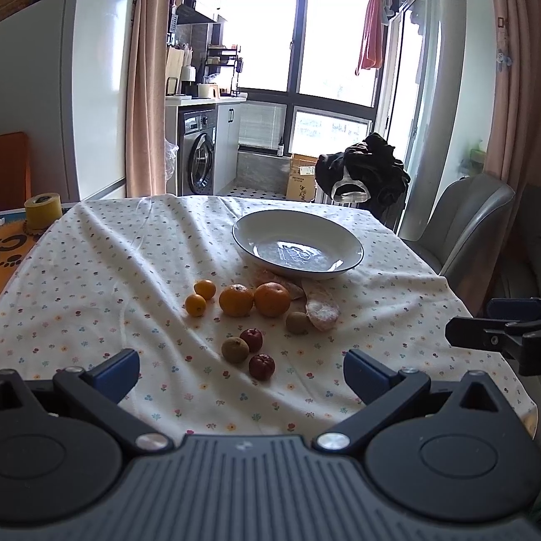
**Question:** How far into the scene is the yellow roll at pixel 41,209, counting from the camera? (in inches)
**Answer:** 19.8 inches

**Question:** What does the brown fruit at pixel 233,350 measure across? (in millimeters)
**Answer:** 26 millimeters

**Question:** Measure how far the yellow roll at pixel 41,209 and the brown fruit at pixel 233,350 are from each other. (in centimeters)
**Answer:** 48.0 centimeters

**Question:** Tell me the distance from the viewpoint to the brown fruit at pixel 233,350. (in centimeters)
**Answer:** 29.8 centimeters

